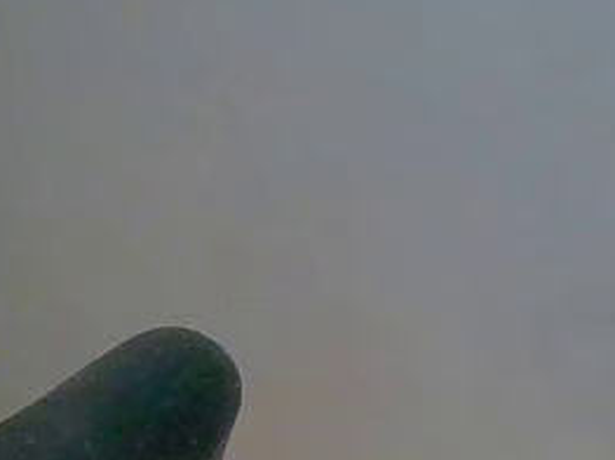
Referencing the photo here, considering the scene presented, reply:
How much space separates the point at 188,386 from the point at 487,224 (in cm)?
42.2

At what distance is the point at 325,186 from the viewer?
0.523 meters

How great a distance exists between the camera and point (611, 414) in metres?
0.577

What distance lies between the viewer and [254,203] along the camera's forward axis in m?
0.548

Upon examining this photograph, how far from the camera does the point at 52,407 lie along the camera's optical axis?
8.3 cm

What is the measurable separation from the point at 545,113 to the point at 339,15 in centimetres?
10.6

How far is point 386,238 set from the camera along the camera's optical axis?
0.535 meters

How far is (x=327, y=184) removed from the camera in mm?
521

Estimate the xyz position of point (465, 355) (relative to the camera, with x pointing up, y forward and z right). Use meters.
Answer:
(-0.077, 0.581, 0.098)

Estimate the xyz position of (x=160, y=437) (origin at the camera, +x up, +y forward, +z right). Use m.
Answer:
(-0.019, 0.087, -0.013)

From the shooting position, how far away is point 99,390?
87 mm

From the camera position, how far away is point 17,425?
0.261 ft

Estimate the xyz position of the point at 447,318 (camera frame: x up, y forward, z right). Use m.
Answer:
(-0.052, 0.563, 0.083)

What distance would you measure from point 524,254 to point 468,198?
47 millimetres

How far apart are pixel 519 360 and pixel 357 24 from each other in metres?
0.235

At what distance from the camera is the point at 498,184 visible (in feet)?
1.583

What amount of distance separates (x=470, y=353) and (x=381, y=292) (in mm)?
69
